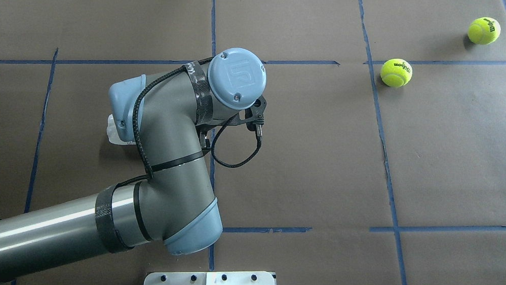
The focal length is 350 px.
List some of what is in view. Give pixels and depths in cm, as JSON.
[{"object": "yellow tennis ball", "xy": [396, 73], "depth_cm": 82.5}, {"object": "yellow tennis ball", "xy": [482, 30], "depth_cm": 87.6}]
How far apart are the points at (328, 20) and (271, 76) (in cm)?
22.8
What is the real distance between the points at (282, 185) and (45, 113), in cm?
58.4
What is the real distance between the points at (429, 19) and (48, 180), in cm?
103.2
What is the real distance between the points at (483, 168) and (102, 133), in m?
0.876
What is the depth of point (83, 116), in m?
0.843
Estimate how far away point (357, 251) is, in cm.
74.4
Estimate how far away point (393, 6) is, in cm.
96.3
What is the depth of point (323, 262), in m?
0.735
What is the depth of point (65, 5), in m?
0.953
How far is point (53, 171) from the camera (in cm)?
79.5
